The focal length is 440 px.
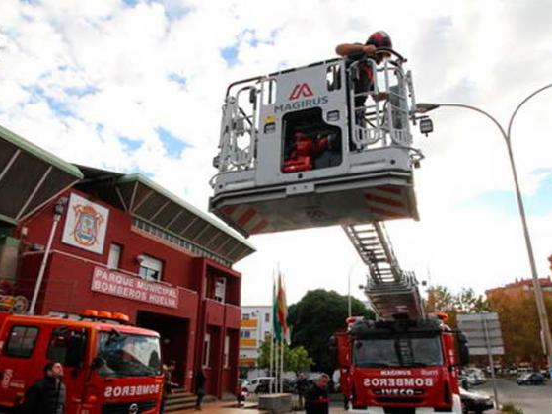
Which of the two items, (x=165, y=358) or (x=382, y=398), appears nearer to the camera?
(x=382, y=398)

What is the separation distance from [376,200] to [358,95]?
1.46 metres

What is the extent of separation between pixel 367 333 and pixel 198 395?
1160cm

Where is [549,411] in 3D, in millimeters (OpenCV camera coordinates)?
(12824, 9583, 19899)

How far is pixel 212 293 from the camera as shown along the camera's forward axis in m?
27.1

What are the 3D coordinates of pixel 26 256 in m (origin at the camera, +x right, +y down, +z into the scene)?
(-8.55, 1.71, 15.73)

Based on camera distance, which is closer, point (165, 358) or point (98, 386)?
point (98, 386)

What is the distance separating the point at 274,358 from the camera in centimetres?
4125

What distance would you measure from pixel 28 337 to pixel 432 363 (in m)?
8.78

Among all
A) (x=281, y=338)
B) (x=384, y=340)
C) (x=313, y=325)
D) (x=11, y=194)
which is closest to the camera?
(x=384, y=340)

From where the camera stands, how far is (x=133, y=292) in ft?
59.2

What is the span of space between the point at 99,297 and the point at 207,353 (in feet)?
33.3

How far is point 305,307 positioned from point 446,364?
134ft

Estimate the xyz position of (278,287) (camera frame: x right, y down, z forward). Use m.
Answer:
(0.15, 3.99, 21.96)

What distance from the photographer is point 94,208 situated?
18588 mm

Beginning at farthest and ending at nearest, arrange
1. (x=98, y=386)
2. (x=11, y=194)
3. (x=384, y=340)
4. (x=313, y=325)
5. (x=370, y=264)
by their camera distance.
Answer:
(x=313, y=325) > (x=11, y=194) > (x=370, y=264) > (x=384, y=340) > (x=98, y=386)

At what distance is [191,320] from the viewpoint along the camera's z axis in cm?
2212

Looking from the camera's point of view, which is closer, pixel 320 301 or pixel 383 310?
pixel 383 310

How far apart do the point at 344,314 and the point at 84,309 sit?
36.2 meters

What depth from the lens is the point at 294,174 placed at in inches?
218

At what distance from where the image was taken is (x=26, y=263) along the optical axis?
15.6m

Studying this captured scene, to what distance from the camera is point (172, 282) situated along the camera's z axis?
23.0 meters

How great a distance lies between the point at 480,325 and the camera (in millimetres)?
16836
